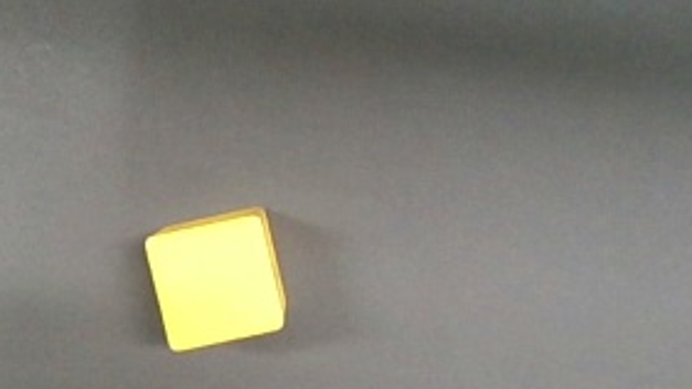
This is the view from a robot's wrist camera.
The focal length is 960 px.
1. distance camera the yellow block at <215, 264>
0.397 meters
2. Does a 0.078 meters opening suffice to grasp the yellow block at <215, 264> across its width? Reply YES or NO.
YES
